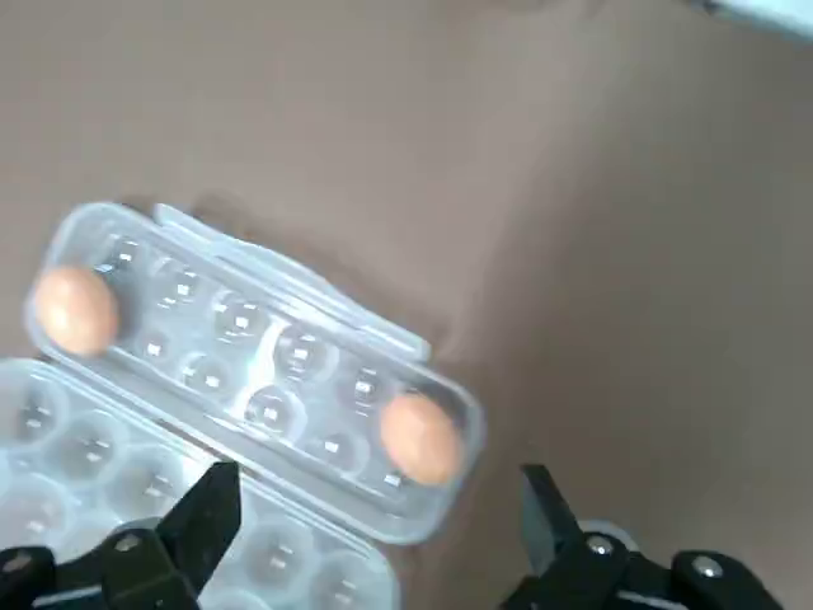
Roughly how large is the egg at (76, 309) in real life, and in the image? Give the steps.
True size ≈ 5.6 cm
Edges: (76, 267), (76, 355)
Apparent size = 355 - 267 = 88 px
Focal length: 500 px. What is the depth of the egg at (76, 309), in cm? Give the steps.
Depth = focal length × true size / apparent size = 500 × 5.6 / 88 = 31.8 cm
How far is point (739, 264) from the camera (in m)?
0.303
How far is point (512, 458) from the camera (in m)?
0.316
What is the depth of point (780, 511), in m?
0.304
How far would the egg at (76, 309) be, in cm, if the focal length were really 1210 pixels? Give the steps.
Depth = focal length × true size / apparent size = 1210 × 5.6 / 88 = 77.0 cm
